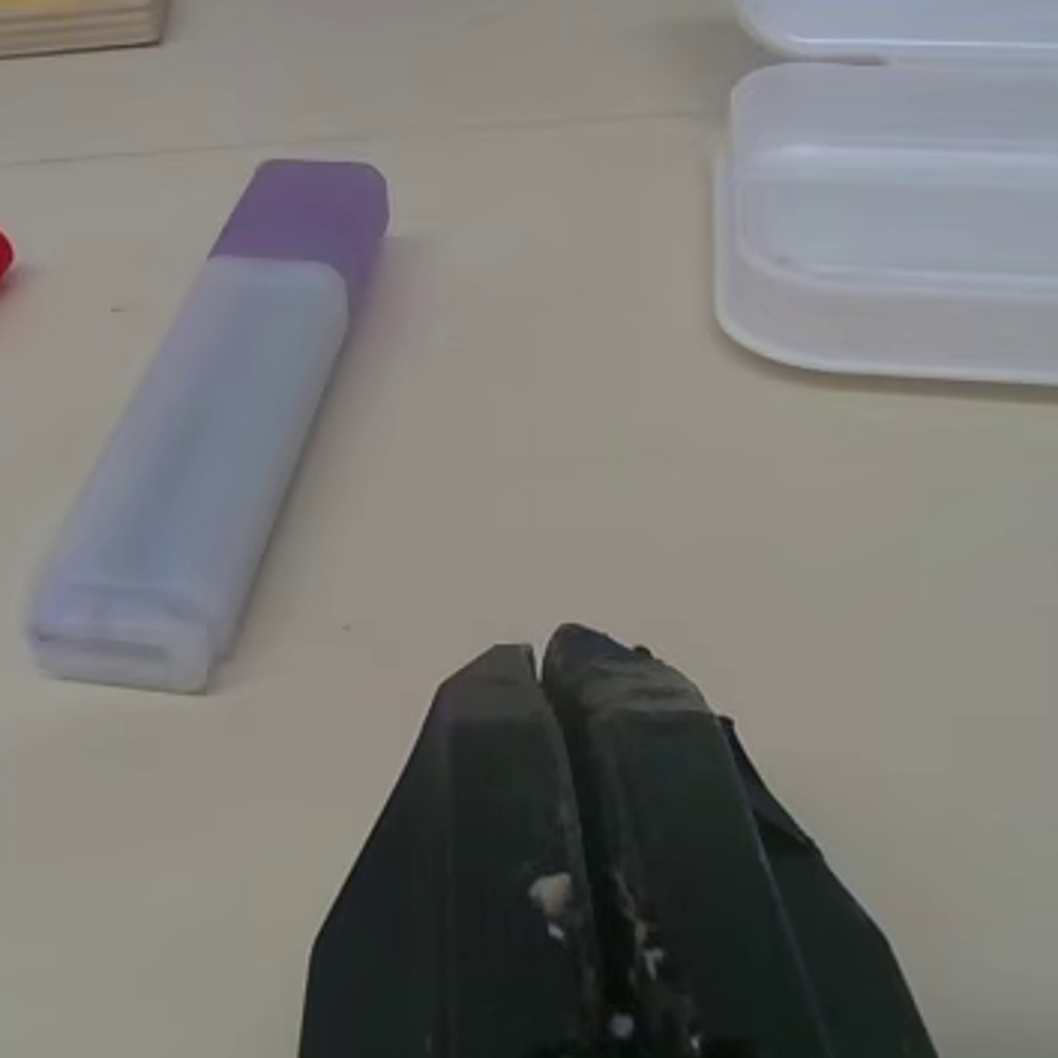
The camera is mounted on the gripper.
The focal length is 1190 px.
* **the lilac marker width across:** 1 in
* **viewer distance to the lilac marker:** 6 in
